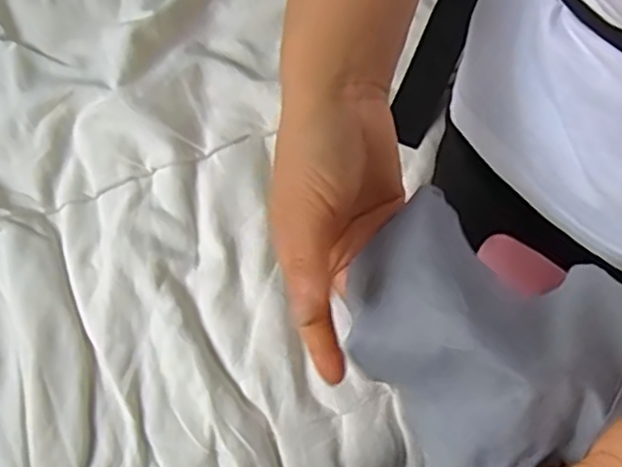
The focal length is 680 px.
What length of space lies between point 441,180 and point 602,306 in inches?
8.16

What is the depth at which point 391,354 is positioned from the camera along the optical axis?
306mm

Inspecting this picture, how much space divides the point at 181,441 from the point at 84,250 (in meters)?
0.16

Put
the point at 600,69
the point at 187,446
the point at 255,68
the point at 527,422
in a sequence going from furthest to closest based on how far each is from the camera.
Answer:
1. the point at 255,68
2. the point at 187,446
3. the point at 600,69
4. the point at 527,422

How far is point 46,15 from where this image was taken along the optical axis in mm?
582

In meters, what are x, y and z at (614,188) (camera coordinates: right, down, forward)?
(0.150, -0.022, 0.331)

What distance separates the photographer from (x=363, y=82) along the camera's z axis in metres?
0.32

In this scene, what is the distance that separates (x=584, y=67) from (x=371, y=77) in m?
0.10

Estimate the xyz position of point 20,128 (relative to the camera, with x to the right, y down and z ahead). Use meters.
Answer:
(-0.225, -0.082, 0.545)

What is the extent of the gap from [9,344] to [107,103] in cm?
19.3

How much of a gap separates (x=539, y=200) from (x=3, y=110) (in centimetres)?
41.2

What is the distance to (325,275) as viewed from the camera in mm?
298

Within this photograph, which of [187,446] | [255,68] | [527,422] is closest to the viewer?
[527,422]

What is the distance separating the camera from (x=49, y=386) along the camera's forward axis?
49.5 centimetres

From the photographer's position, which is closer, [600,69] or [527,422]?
[527,422]

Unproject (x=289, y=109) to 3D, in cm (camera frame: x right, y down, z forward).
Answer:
(-1.0, -5.8, 32.1)

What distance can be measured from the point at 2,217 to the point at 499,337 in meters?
0.41

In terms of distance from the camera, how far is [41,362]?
1.638 ft

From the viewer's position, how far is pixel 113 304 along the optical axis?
51.1 cm

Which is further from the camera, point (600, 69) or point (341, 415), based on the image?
point (341, 415)

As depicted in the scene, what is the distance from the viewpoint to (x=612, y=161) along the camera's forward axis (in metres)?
0.33

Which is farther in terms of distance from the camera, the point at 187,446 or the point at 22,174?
the point at 22,174

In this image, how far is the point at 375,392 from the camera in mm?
487
